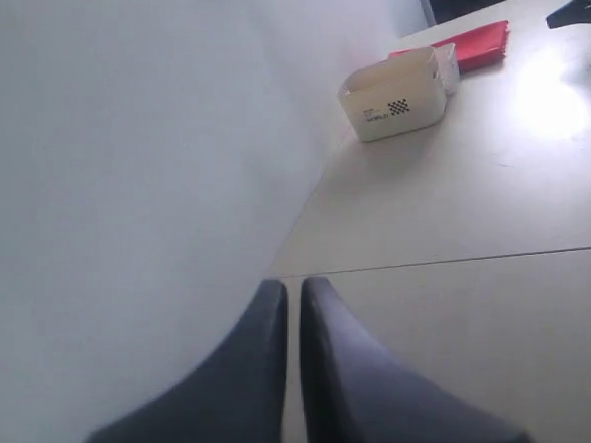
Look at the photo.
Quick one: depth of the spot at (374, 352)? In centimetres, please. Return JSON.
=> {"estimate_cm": 8}
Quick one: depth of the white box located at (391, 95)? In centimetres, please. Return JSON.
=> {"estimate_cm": 120}
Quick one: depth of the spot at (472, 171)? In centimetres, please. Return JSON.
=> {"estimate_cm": 96}
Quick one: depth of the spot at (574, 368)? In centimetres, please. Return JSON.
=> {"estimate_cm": 55}
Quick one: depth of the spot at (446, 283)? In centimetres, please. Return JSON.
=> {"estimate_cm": 75}
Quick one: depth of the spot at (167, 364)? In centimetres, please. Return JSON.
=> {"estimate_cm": 73}
